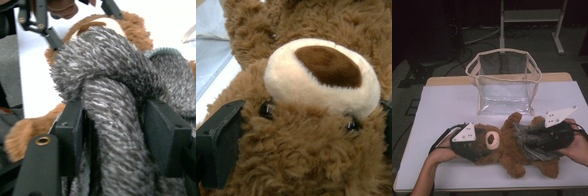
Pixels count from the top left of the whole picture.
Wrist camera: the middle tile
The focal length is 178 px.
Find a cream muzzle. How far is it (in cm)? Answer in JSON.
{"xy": [298, 86], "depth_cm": 8.0}
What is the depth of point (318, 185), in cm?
7.5
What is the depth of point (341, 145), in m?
0.077
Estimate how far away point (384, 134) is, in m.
0.088
